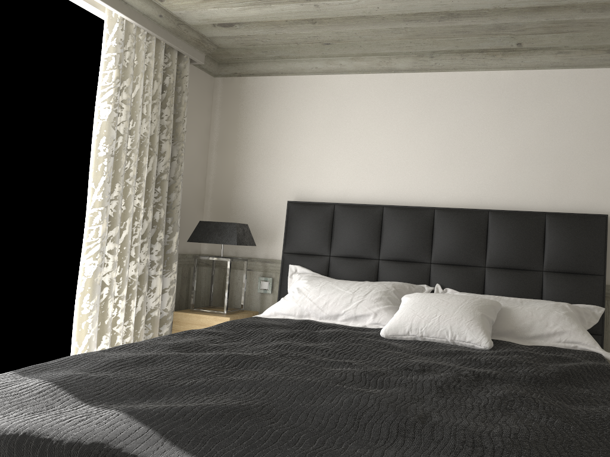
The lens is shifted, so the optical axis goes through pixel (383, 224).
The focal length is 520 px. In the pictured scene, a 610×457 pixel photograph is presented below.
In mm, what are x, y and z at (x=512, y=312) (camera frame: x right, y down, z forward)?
(788, 536, 3183)

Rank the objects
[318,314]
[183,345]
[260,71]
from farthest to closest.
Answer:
[260,71] → [318,314] → [183,345]

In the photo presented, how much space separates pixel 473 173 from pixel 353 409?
8.68 feet

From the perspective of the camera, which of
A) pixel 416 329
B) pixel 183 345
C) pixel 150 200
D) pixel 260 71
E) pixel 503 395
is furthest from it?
pixel 260 71

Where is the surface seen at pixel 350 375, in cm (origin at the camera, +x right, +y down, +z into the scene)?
(-13, 58, 201)

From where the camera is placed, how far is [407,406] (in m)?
1.67

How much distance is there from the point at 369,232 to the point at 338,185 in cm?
51

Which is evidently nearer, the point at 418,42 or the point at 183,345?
the point at 183,345

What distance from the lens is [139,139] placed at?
11.6 ft

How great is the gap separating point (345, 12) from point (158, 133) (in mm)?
1579

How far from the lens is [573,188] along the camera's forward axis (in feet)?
12.3

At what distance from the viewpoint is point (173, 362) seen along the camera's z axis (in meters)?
2.06

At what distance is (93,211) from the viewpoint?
3236mm

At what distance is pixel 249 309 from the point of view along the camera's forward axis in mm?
4334

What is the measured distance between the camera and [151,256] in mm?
3748

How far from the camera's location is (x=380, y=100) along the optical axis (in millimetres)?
4157

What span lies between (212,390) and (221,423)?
0.36m

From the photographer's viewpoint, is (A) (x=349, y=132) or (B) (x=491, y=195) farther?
(A) (x=349, y=132)

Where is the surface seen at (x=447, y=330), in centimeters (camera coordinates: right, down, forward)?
(36, 58, 287)

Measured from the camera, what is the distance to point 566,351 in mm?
2922

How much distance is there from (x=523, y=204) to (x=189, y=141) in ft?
8.90

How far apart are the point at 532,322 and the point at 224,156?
2.90 metres
